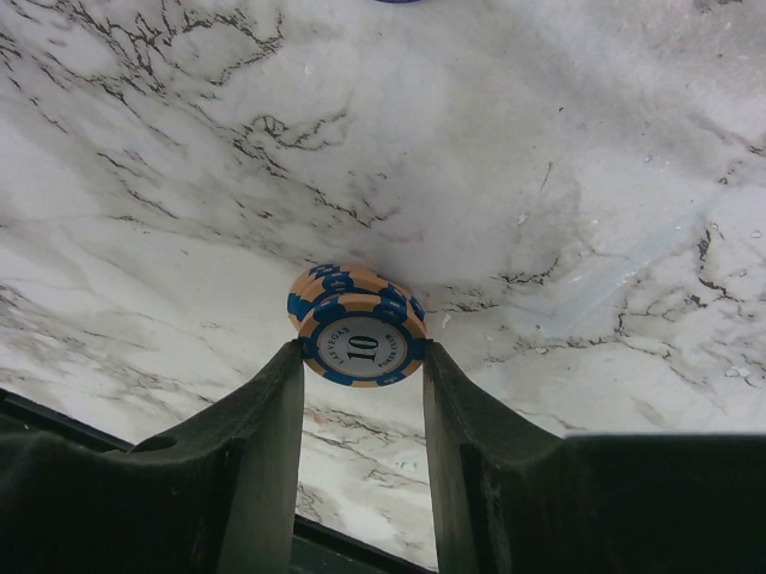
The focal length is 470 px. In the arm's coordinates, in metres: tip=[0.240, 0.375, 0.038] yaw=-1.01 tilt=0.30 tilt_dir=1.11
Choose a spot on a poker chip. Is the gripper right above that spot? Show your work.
Poker chip: pixel (363, 340)
Spot straight below the gripper: (366, 351)
Offset right in the picture ≈ 0.000 m
Offset up in the picture ≈ 0.005 m
Picture right, in the arm's axes = (cos(yaw), sin(yaw)) = (cos(-1.01), sin(-1.01)) = (0.532, -0.847)
Picture up, in the arm's axes = (-sin(yaw), cos(yaw)) = (0.847, 0.532)
Move = offset right × picture right + offset up × picture up = 0.000 × (0.532, -0.847) + 0.005 × (0.847, 0.532) = (0.004, 0.003) m
Target = tip + move = (0.240, 0.375) + (0.004, 0.003) = (0.244, 0.378) m
Length of the move = √(0.004² + 0.003²) = 0.005 m
Lined up (within 0.02 m)? 0.005 < 0.02, so yes
